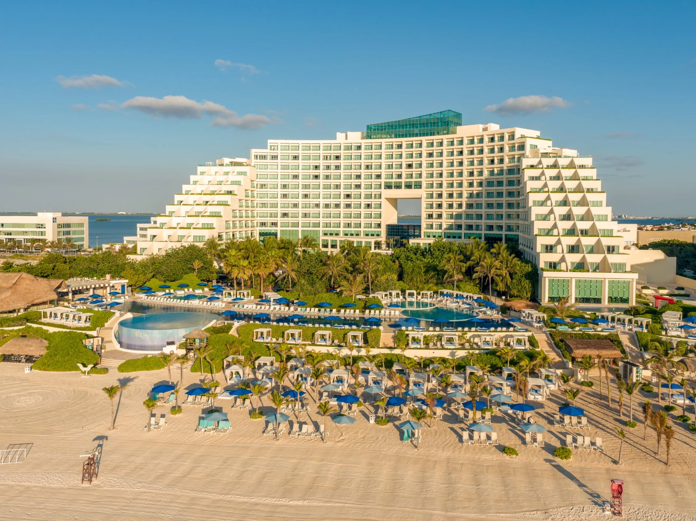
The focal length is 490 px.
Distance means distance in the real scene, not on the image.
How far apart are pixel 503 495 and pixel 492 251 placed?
186 feet

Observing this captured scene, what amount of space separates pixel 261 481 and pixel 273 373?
44.6 feet

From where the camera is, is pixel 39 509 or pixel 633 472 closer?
pixel 39 509

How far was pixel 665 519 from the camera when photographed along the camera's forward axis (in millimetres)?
23357

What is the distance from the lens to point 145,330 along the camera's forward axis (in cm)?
4953

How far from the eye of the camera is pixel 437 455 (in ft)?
96.7

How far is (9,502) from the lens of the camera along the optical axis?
24071mm

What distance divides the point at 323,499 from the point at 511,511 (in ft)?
30.0

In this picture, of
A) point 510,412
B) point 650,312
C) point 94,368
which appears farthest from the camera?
point 650,312

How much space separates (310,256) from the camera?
76302 millimetres

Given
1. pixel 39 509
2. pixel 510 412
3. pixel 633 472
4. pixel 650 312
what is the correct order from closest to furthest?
1. pixel 39 509
2. pixel 633 472
3. pixel 510 412
4. pixel 650 312

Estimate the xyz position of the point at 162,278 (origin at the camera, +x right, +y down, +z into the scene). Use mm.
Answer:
(-29174, 2875, 77679)

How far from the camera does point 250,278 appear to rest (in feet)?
255

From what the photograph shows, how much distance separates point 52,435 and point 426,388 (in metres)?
26.5

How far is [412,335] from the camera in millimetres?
48743

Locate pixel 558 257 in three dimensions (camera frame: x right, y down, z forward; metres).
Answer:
(30.31, -0.42, 71.38)

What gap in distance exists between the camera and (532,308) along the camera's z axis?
201 feet

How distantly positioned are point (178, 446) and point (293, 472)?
8.02 m

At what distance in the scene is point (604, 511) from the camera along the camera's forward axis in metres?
23.8

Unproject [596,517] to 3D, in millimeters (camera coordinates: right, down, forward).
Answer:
(11776, 12174, 23428)

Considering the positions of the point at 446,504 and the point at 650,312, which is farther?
the point at 650,312

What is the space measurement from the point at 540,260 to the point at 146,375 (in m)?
54.9
